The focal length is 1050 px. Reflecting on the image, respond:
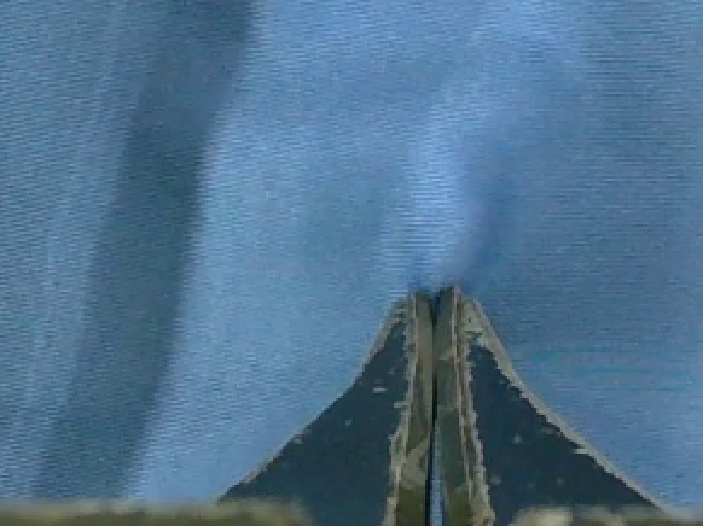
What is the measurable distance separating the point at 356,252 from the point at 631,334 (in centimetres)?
4.4

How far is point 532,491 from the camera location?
8.0cm

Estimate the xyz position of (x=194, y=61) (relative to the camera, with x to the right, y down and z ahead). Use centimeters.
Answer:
(-2.2, -2.9, 14.9)

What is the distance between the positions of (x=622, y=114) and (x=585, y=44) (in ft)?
0.038

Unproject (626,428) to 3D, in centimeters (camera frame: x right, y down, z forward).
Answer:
(4.3, 2.6, 16.0)

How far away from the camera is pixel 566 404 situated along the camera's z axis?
0.525ft

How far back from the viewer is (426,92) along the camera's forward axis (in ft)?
0.482

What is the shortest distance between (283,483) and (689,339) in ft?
0.302

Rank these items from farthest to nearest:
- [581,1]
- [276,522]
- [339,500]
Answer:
[581,1], [339,500], [276,522]

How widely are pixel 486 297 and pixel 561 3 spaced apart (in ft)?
0.145

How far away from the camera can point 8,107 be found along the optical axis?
0.147m

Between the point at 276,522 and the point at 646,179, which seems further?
the point at 646,179

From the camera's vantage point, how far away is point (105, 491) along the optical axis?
0.159m

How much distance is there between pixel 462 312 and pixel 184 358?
0.148 ft

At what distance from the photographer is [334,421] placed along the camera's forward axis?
0.099m

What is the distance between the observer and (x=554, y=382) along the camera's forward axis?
6.26 inches

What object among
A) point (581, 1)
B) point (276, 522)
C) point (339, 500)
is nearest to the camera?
point (276, 522)

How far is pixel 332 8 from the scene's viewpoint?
0.478 ft

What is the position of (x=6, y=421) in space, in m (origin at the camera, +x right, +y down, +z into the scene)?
(-0.049, 0.023, 0.157)

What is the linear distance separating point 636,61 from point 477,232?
3.4 cm

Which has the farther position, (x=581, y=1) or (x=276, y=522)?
(x=581, y=1)

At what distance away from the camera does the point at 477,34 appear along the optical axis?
0.477 ft
